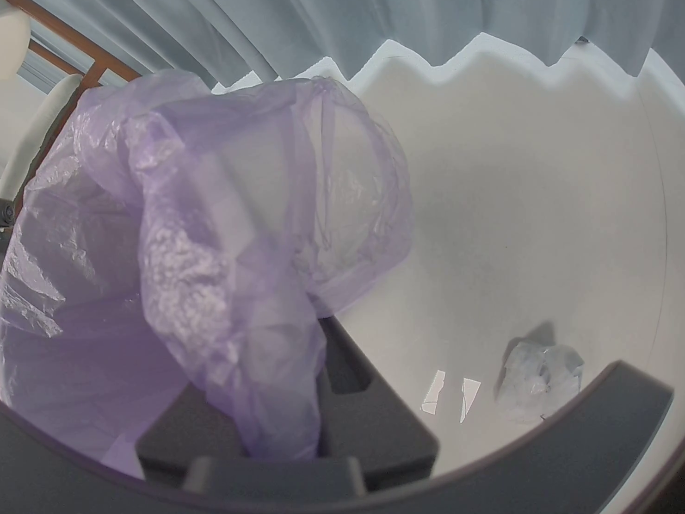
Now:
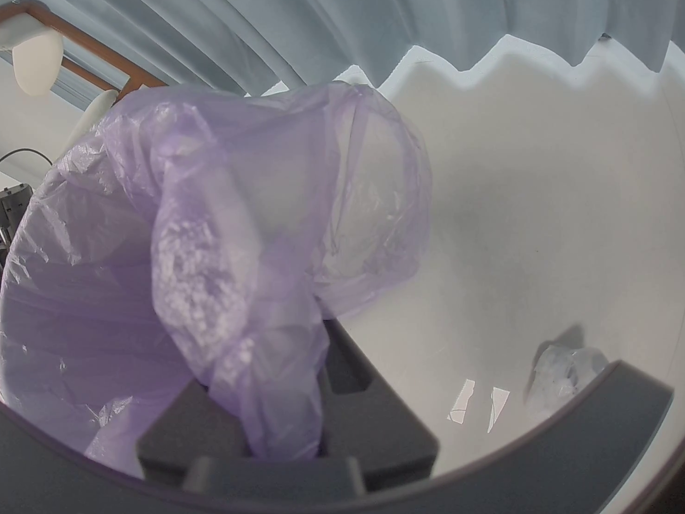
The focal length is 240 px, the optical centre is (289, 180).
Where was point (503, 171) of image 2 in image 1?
[473, 166]
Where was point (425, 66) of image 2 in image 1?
[398, 60]
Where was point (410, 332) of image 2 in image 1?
[379, 326]
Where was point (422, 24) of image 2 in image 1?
[397, 18]
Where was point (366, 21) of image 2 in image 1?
[341, 12]
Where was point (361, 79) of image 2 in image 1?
[333, 72]
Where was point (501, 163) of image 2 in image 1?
[471, 158]
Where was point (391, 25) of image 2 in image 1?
[366, 17]
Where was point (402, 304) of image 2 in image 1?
[370, 298]
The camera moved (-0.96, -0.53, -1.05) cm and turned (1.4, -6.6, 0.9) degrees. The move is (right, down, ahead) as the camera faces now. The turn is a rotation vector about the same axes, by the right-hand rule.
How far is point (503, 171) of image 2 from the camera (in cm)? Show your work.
In image 1: (473, 166)
Lens distortion: too large to triangulate
Depth ≈ 28.4 cm
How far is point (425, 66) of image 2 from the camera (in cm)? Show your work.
In image 1: (398, 60)
Lens distortion: too large to triangulate
Depth ≈ 44.6 cm
